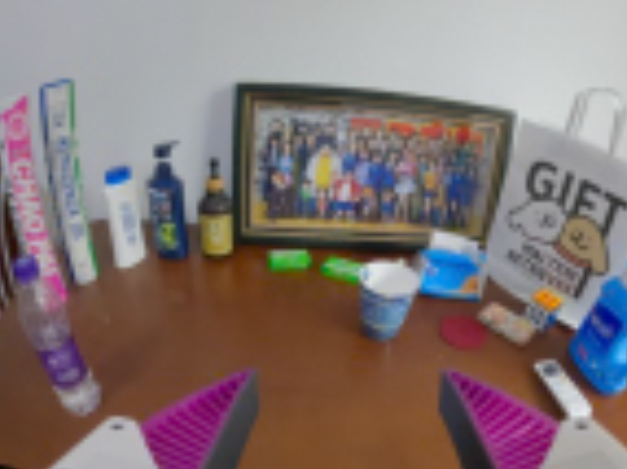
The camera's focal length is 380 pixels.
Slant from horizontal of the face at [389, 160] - 78 deg
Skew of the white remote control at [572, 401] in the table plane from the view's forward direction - 11 deg
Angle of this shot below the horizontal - 29 deg
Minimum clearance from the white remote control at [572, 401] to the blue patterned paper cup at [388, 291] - 23 cm
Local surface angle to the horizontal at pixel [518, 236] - 88 deg
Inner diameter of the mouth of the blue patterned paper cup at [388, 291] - 9 cm
